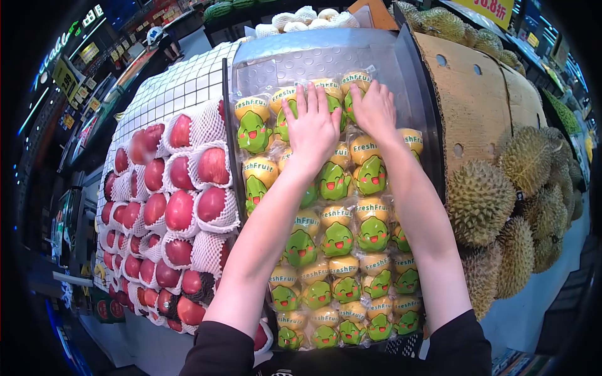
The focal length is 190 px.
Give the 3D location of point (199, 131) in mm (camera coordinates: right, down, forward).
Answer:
(-227, -125, 337)

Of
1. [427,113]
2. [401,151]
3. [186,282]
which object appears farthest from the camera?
[186,282]

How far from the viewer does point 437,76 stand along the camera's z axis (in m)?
0.347

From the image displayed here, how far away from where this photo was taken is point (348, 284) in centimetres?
38.7

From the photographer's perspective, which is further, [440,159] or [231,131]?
[231,131]

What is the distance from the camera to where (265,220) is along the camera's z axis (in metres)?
0.264

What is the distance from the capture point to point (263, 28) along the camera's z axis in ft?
1.557

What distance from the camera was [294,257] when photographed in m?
0.383

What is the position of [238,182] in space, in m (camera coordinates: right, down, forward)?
(-0.143, -0.018, 0.370)

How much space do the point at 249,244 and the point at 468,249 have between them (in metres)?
0.462

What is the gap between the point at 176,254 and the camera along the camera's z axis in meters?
0.343

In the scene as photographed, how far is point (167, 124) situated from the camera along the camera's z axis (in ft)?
1.130

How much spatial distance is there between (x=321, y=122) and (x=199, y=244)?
0.336 metres

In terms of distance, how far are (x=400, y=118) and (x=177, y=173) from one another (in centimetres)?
52.0

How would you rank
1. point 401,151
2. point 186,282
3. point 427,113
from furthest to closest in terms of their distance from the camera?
point 186,282, point 427,113, point 401,151

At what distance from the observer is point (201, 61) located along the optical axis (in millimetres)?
399

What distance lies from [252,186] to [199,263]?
0.649ft

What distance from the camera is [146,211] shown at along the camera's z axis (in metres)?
0.338

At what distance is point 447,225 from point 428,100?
23.0cm

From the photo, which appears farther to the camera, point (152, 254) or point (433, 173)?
point (152, 254)

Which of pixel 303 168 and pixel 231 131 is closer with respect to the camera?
pixel 303 168

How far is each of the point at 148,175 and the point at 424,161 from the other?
2.083ft

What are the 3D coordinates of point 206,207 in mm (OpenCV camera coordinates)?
(-199, 31, 333)
